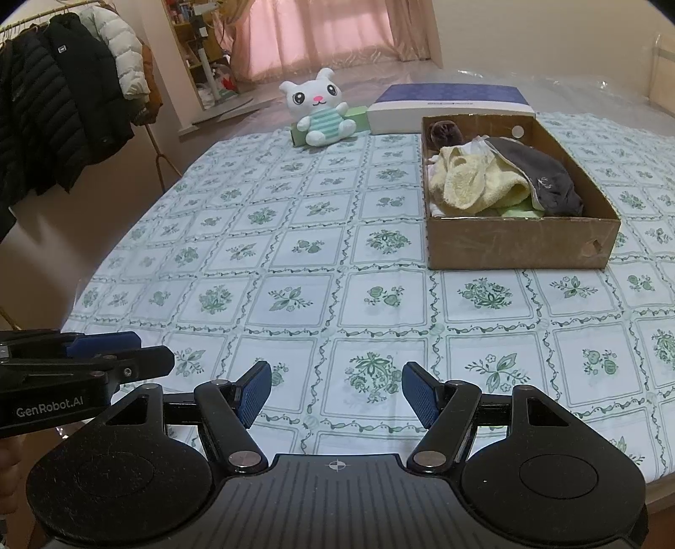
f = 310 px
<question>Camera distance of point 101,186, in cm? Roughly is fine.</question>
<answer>116 centimetres.</answer>
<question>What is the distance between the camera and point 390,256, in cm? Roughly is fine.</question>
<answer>35 centimetres.</answer>
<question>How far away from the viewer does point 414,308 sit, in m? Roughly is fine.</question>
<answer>0.29 metres.</answer>
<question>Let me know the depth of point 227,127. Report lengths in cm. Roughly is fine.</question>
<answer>149 centimetres.</answer>
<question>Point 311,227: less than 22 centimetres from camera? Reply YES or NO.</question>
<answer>NO.</answer>
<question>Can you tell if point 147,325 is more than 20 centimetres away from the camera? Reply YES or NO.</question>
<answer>YES.</answer>
